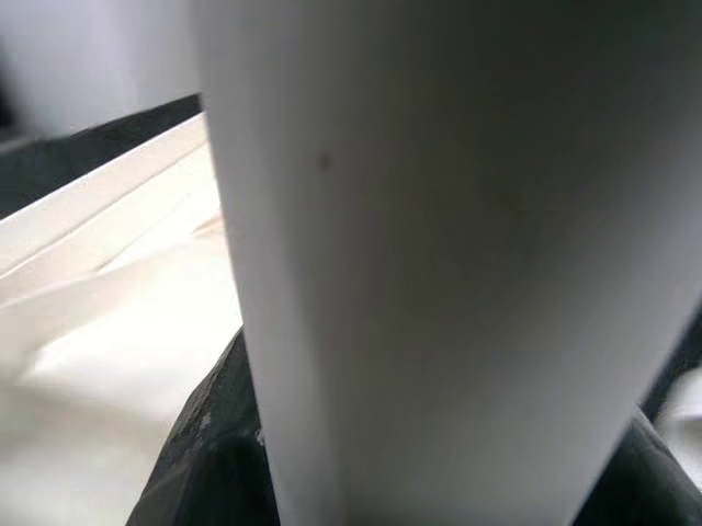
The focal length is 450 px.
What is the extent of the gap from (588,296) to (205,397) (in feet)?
0.17

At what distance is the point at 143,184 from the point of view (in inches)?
13.27

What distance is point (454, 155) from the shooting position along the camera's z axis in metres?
0.04

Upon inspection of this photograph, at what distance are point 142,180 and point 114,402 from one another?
20.6cm

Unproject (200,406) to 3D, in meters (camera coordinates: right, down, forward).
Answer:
(-0.022, 0.022, 0.064)

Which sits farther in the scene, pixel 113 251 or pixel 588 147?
pixel 113 251

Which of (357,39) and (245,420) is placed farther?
(245,420)

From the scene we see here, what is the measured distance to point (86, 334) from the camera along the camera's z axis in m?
0.21

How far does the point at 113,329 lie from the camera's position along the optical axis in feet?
0.71

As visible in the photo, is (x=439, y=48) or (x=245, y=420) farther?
(x=245, y=420)

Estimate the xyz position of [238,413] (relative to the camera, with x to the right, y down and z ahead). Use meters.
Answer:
(-0.016, 0.022, 0.062)

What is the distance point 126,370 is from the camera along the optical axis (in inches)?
7.79

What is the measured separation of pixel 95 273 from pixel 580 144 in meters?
0.26

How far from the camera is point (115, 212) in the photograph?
306mm

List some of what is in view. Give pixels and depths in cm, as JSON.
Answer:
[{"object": "tabletop", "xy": [111, 285], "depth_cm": 23.7}, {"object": "leg", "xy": [439, 252], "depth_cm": 4.6}]

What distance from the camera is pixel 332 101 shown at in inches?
1.65

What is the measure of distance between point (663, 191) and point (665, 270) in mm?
10

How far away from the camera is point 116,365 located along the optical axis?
7.90 inches
